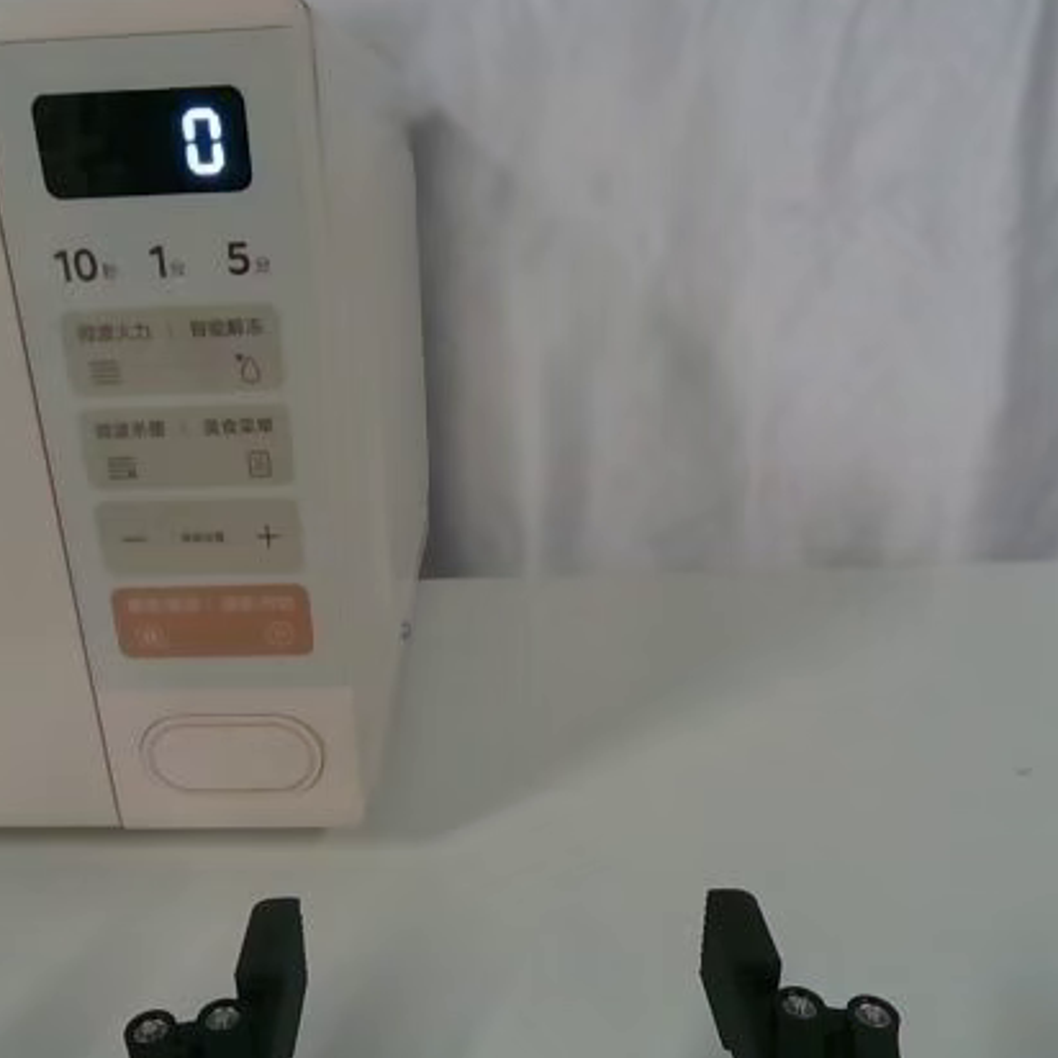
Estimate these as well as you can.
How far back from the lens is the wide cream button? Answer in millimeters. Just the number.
315

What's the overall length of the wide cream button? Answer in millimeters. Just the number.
56

